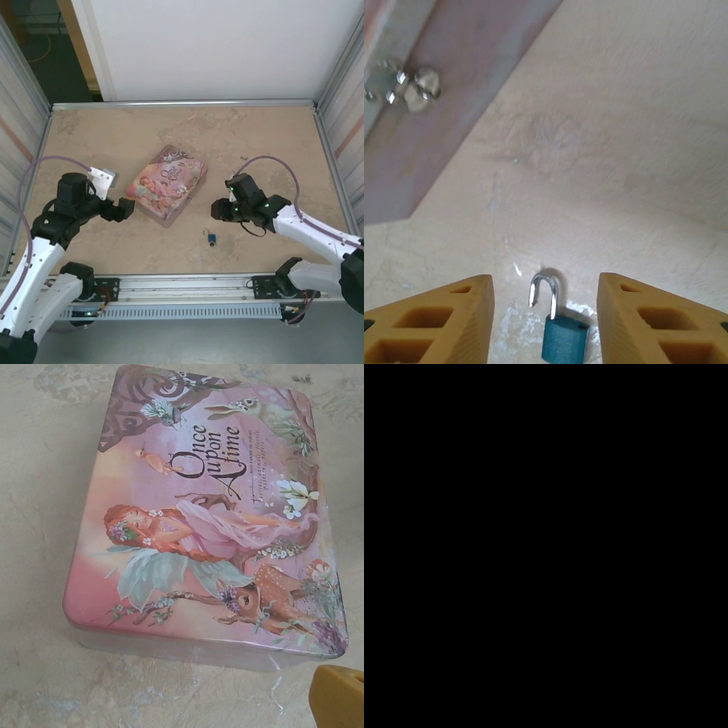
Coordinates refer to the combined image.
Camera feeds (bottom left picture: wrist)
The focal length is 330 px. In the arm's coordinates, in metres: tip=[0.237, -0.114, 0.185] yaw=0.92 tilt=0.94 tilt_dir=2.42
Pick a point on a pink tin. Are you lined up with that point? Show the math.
Pink tin: pixel (204, 532)
Spot straight below the gripper: (125, 717)
Gap right in the picture ~ 0.047 m
Gap up in the picture ~ 0.112 m
Picture right, in the arm's axes = (cos(yaw), sin(yaw)) = (cos(0.92), sin(0.92)) = (0.606, 0.796)
Picture up, in the arm's axes = (-sin(yaw), cos(yaw)) = (-0.796, 0.606)
Move = gap right * picture right + gap up * picture up = 0.047 * (0.606, 0.796) + 0.112 * (-0.796, 0.606) = (-0.061, 0.105) m
New position = tip + move = (0.237, -0.114) + (-0.061, 0.105) = (0.176, -0.009) m
Length of the move = sqrt((-0.061)**2 + 0.105**2) = 0.121 m
Lined up (within 0.02 m)? 0.121 >= 0.02, so no
